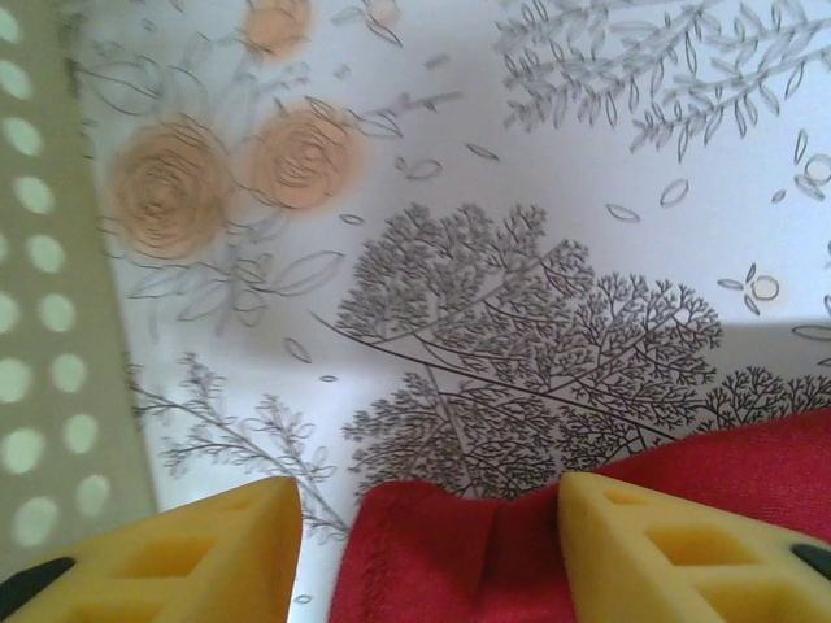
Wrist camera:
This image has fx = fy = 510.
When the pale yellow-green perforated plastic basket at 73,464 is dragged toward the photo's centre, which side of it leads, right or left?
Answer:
right
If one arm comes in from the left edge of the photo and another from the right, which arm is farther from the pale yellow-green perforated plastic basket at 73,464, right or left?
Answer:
right
